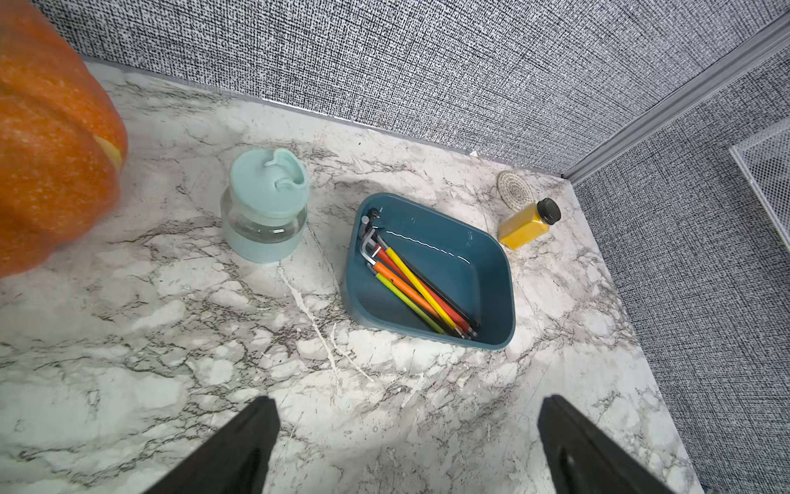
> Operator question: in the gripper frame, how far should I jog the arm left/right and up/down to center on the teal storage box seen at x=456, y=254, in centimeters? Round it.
Right by 9 cm / down by 12 cm.
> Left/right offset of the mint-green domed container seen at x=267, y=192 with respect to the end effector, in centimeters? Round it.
Left by 12 cm.
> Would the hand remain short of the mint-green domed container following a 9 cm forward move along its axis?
Yes.
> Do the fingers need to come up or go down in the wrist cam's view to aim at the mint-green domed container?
Up.
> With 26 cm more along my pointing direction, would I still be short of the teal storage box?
Yes.
